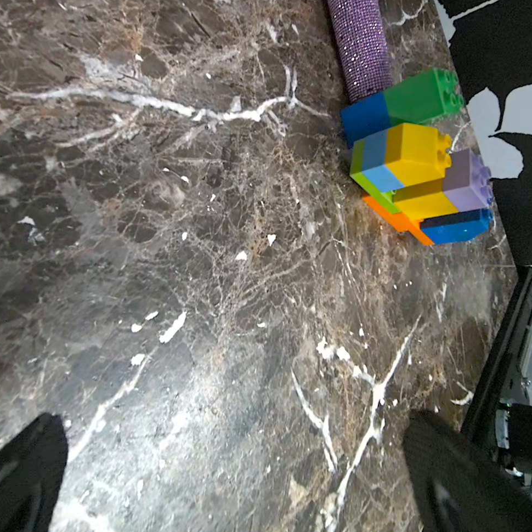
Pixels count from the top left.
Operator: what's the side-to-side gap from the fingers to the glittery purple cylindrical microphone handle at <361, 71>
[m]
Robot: Right: 0.110 metres
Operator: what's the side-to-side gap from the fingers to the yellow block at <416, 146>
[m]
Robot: Right: 0.134 metres
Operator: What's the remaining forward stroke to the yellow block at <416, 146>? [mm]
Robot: Approximately 194 millimetres
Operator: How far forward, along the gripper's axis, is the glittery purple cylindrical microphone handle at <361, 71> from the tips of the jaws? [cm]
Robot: Approximately 26.3 centimetres
